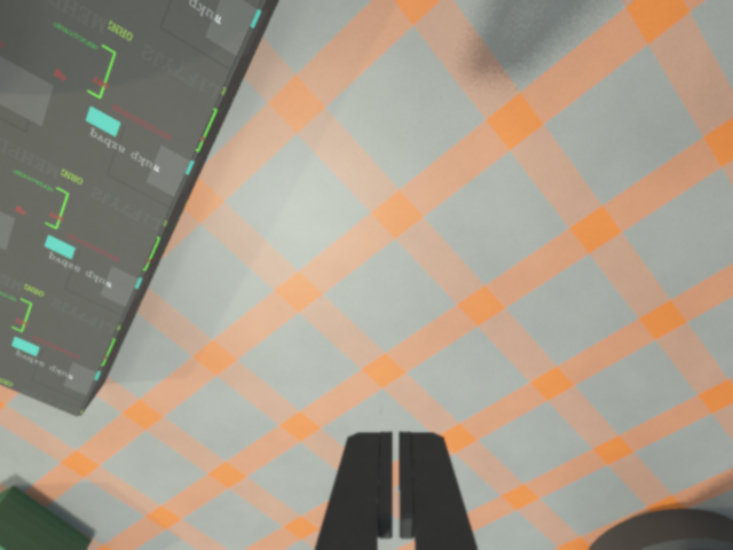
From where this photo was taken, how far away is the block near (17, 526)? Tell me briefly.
I'd say 0.285 metres.

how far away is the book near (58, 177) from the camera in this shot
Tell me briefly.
It's 0.183 metres away.

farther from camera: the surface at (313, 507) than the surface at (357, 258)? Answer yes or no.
Yes.

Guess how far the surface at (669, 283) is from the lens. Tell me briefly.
Approximately 0.210 metres.

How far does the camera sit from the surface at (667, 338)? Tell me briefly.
The depth is 0.223 metres.

